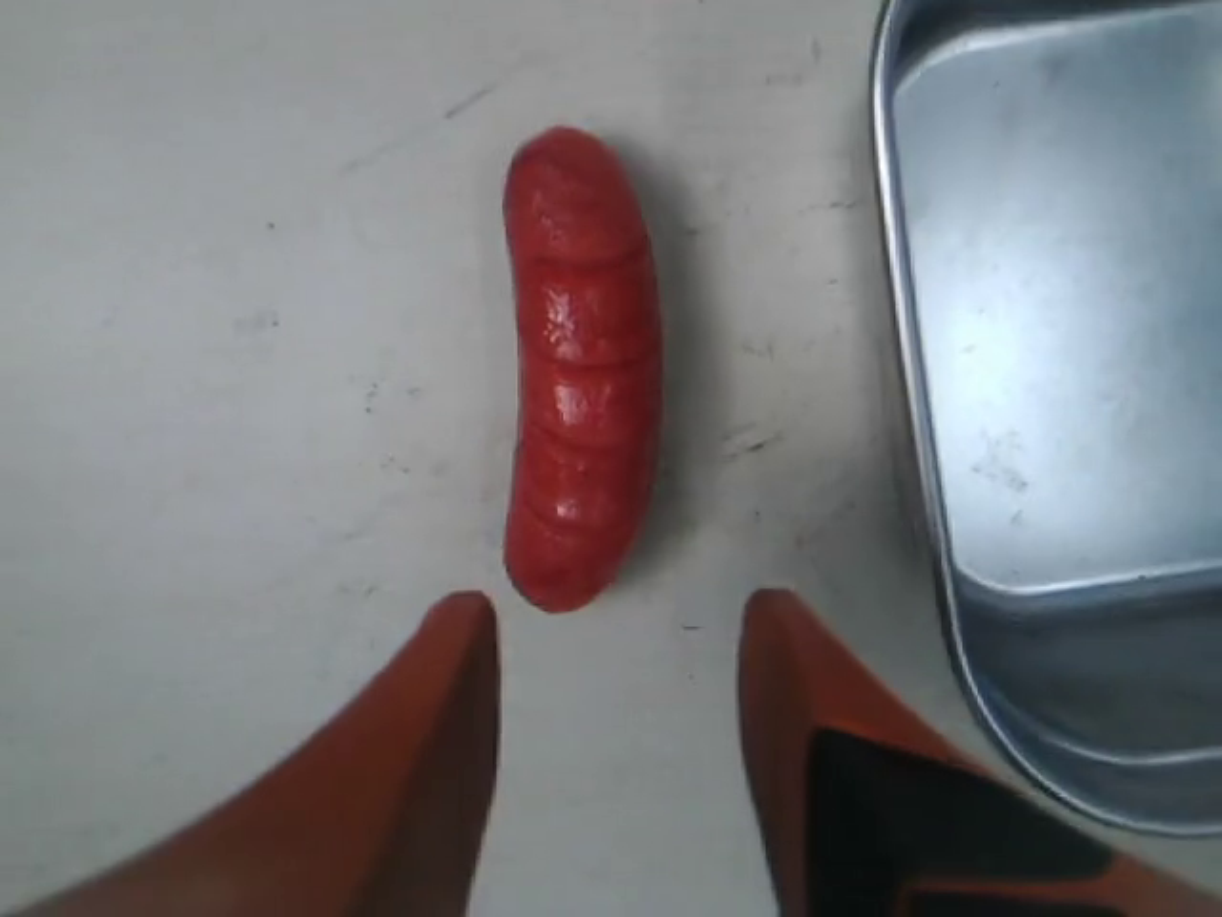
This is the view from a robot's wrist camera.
Q: the sausage at <575, 224>, width
A: 27 millimetres
Q: Tell me the actual length of the sausage at <575, 224>.
A: 91 millimetres
